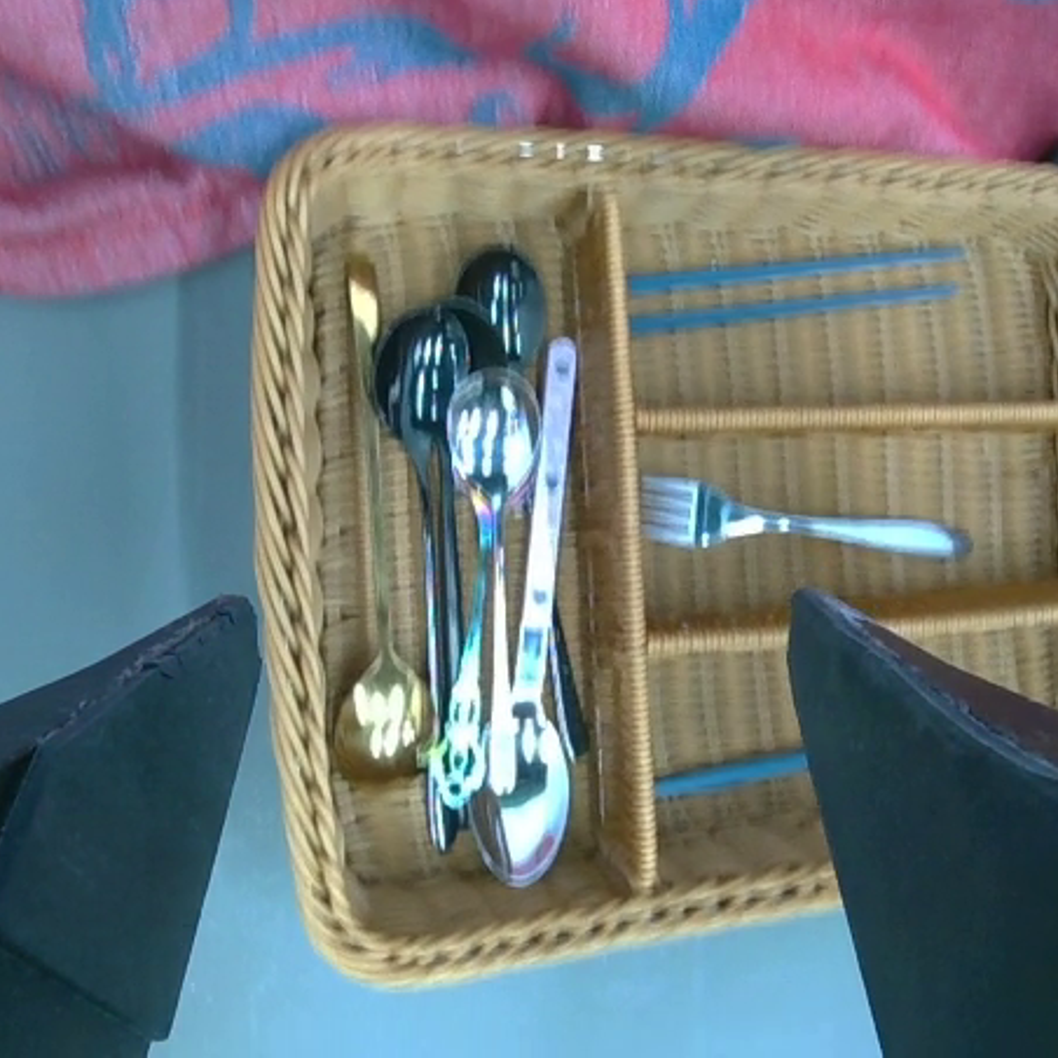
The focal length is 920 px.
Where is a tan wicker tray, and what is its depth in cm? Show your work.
Location: (1007, 408)
Opposite edges: (691, 143), (753, 917)
Size in the image = √((753 − 691)² + (917 − 143)²) = 776 px
Real size ≈ 29.1 cm
Depth = focal length × real size ÷ size in the image = 920 × 29.1 ÷ 776 = 34.5 cm
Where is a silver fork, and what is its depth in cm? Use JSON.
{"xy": [684, 513], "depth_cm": 39.2}
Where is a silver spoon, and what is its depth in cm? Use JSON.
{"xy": [492, 408], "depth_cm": 34.3}
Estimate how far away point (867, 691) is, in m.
0.11
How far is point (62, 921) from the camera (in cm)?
8.8
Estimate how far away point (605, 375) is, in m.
0.34
